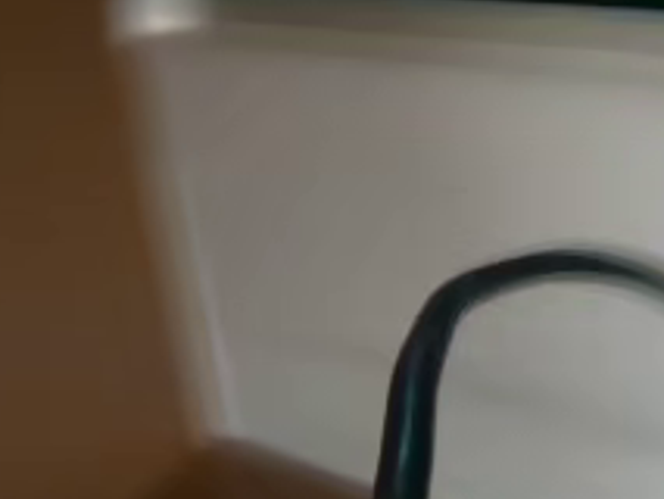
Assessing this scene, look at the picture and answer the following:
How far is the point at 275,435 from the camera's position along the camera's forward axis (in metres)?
0.80

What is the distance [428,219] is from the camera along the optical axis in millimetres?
623

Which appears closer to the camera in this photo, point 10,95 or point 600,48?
point 600,48

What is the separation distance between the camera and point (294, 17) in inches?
24.61

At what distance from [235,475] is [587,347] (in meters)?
0.35

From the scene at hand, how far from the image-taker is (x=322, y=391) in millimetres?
743

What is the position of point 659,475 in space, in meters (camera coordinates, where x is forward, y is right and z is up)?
(0.601, 0.202, -0.139)

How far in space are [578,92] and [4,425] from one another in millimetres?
417

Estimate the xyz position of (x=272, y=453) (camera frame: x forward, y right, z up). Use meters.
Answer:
(0.812, -0.047, -0.165)

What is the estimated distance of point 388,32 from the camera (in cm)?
58.9

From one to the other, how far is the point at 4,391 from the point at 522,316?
0.33 meters

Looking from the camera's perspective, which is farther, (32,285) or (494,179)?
(32,285)

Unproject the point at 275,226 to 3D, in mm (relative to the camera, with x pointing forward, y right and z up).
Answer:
(700, -37, 15)

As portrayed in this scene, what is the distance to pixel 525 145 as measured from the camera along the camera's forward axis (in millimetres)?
564

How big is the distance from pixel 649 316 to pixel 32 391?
15.72 inches

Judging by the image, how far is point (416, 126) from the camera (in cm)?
60.2

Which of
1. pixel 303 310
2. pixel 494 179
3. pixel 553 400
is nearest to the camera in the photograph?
pixel 494 179

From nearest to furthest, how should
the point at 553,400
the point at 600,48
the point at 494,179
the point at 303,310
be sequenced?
1. the point at 600,48
2. the point at 494,179
3. the point at 553,400
4. the point at 303,310

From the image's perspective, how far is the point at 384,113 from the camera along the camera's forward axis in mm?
609

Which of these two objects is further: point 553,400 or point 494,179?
point 553,400

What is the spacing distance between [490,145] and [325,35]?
121mm

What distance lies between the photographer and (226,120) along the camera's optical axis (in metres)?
0.69

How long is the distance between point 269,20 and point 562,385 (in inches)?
11.26
